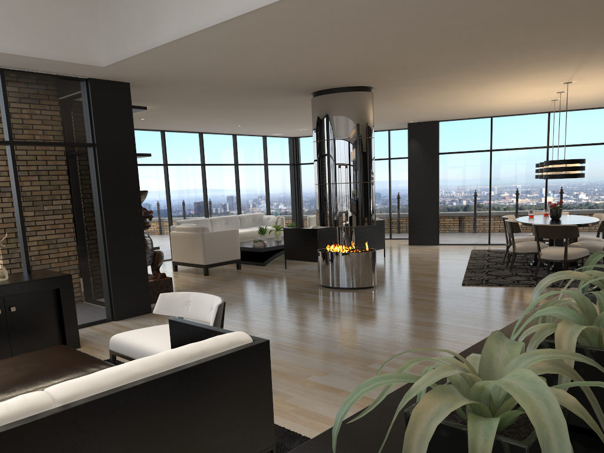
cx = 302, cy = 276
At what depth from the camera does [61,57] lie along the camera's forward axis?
4.90m

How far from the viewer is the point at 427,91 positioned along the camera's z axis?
7.48 meters

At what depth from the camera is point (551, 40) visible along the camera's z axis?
496 centimetres

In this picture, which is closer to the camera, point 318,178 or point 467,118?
point 318,178

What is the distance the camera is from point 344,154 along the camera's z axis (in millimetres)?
7025

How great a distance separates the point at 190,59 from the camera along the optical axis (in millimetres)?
5050

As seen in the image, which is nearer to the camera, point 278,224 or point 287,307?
point 287,307

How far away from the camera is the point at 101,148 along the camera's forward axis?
19.1ft

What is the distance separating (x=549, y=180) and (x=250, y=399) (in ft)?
33.7

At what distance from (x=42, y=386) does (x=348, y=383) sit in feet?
6.83

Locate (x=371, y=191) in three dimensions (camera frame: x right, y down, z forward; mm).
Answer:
(961, -1169, 7162)

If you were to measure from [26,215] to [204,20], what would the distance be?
9.30 ft

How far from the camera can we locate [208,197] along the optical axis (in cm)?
1198

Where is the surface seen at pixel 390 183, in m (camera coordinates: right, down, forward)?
(2.23, -2.35, 13.15)

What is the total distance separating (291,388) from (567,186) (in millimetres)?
9237

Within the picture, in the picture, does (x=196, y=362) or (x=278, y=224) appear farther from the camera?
(x=278, y=224)

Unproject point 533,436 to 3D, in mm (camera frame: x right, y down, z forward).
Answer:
(250, 173, 561)

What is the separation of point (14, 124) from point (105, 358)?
8.46ft

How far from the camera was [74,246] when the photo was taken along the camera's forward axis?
228 inches

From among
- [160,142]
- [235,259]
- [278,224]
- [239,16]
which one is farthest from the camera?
[278,224]

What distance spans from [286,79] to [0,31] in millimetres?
2979

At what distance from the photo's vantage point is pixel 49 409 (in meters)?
1.85

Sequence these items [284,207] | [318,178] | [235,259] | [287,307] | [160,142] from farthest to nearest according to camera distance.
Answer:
[284,207], [160,142], [235,259], [318,178], [287,307]
